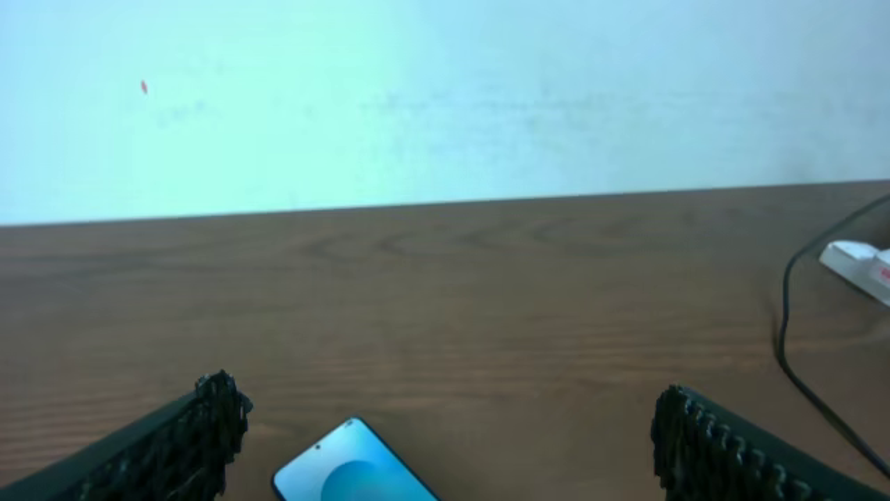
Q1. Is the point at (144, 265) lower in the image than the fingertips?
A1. No.

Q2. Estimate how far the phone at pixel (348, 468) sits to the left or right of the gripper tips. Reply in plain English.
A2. Lining my fingers up with the phone at pixel (348, 468) takes a sideways move of 6.9 centimeters to the left.

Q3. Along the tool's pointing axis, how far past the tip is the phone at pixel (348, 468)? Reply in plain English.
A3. The remaining forward travel before the fingers are even with the phone at pixel (348, 468) is 14.3 centimeters.

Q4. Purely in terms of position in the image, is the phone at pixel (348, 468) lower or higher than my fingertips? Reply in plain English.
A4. The phone at pixel (348, 468) is lower in the image.

